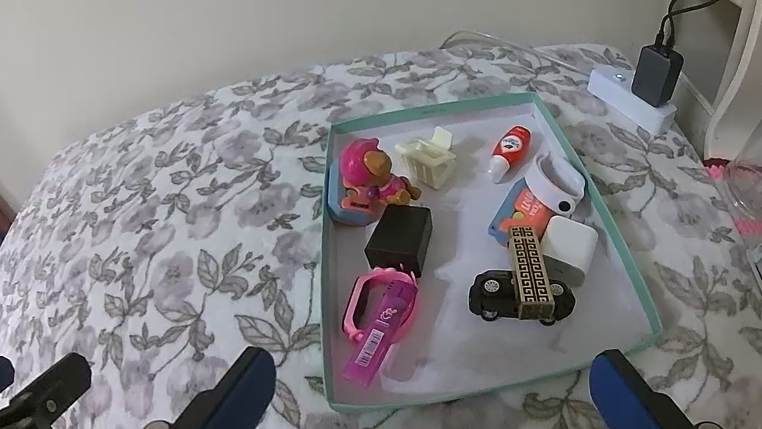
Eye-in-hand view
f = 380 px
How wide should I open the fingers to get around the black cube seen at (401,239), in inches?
About 1.8 inches
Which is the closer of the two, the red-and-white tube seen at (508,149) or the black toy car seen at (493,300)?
The black toy car
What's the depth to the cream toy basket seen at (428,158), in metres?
About 0.336 metres
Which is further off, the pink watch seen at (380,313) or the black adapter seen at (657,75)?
The black adapter
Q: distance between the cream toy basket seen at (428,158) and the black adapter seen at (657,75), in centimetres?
About 27.6 centimetres
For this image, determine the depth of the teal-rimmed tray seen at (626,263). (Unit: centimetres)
About 27.1 centimetres
